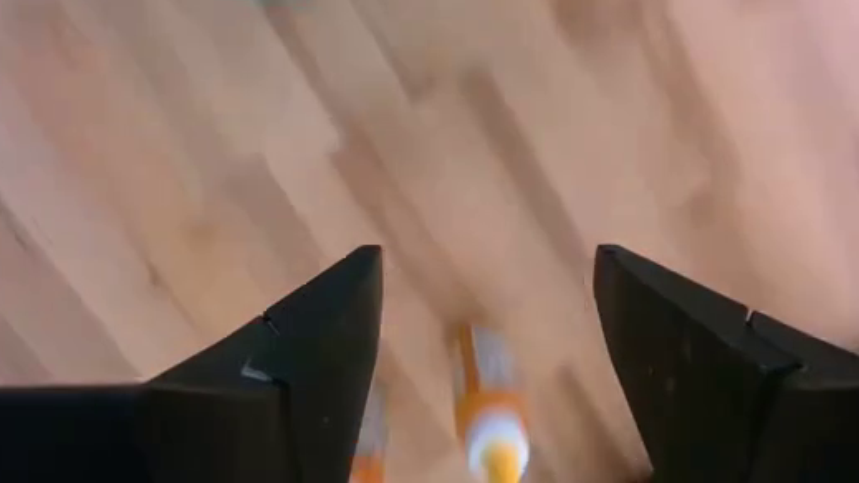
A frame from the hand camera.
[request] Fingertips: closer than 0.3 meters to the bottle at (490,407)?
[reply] Yes.
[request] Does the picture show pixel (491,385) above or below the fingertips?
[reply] Below.
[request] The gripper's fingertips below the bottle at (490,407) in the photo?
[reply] No.
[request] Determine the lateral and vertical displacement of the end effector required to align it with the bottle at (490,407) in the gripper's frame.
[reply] 0.008 meters to the right / 0.128 meters down.
